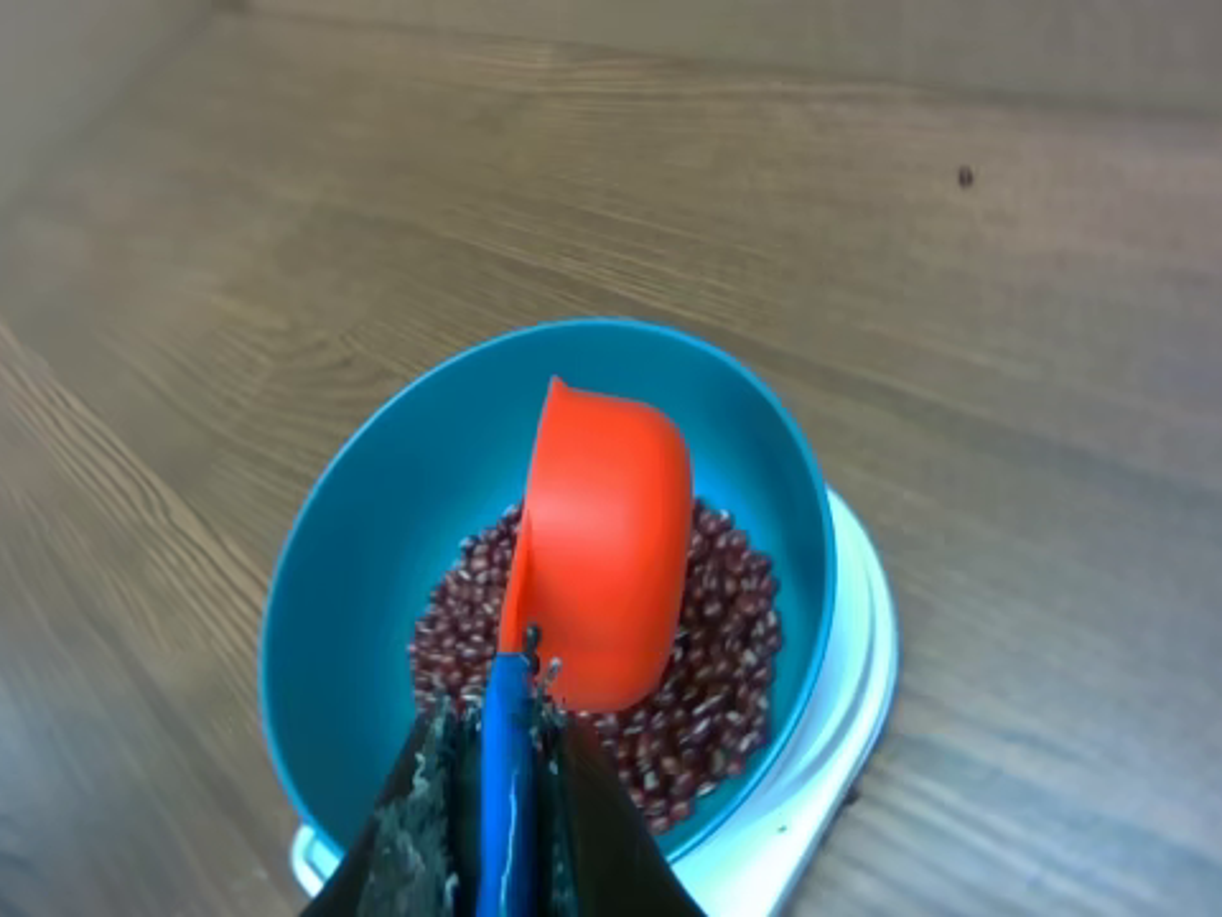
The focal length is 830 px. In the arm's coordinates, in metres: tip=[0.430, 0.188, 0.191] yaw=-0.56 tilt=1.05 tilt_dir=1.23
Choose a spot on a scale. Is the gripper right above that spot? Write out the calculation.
Scale: at (737, 874)
Where the gripper would land: (529, 758)
Offset right in the image ≈ -0.006 m (measured parallel to the ground, though from here the point appears right of the landing spot)
Offset up in the image ≈ 0.007 m (measured parallel to the ground, though from here the point appears below the landing spot)
Image right, in the arm's axes = (cos(yaw), sin(yaw)) = (cos(-0.56), sin(-0.56)) = (0.847, -0.531)
Image up, in the arm's axes = (-sin(yaw), cos(yaw)) = (0.531, 0.847)
Move = offset right × image right + offset up × image up = -0.006 × (0.847, -0.531) + 0.007 × (0.531, 0.847) = (-0.001, 0.009) m
New position = tip + move = (0.430, 0.188) + (-0.001, 0.009) = (0.429, 0.197) m
Distance to move = √((-0.001)² + 0.009²) = 0.009 m
Lined up (within 0.02 m)? 0.009 < 0.02, so yes
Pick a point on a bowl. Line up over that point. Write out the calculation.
Bowl: at (421, 482)
Where the gripper would land: (529, 758)
Offset right in the image ≈ -0.093 m
Offset up in the image ≈ 0.131 m
Image right, in the arm's axes = (cos(yaw), sin(yaw)) = (cos(-0.56), sin(-0.56)) = (0.847, -0.531)
Image up, in the arm's axes = (-sin(yaw), cos(yaw)) = (0.531, 0.847)
Move = offset right × image right + offset up × image up = -0.093 × (0.847, -0.531) + 0.131 × (0.531, 0.847) = (-0.009, 0.160) m
New position = tip + move = (0.430, 0.188) + (-0.009, 0.160) = (0.421, 0.348) m
Distance to move = √((-0.009)² + 0.160²) = 0.160 m
Already lined up (within 0.02 m)? 0.160 ≥ 0.02, so no
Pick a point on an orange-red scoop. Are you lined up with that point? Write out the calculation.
Orange-red scoop: at (596, 576)
Where the gripper would land: (529, 758)
Offset right in the image ≈ -0.002 m
Offset up in the image ≈ 0.040 m
Image right, in the arm's axes = (cos(yaw), sin(yaw)) = (cos(-0.56), sin(-0.56)) = (0.847, -0.531)
Image up, in the arm's axes = (-sin(yaw), cos(yaw)) = (0.531, 0.847)
Move = offset right × image right + offset up × image up = -0.002 × (0.847, -0.531) + 0.040 × (0.531, 0.847) = (0.020, 0.035) m
New position = tip + move = (0.430, 0.188) + (0.020, 0.035) = (0.450, 0.223) m
Distance to move = √(0.020² + 0.035²) = 0.040 m
Lined up (within 0.02 m)? 0.040 ≥ 0.02, so no
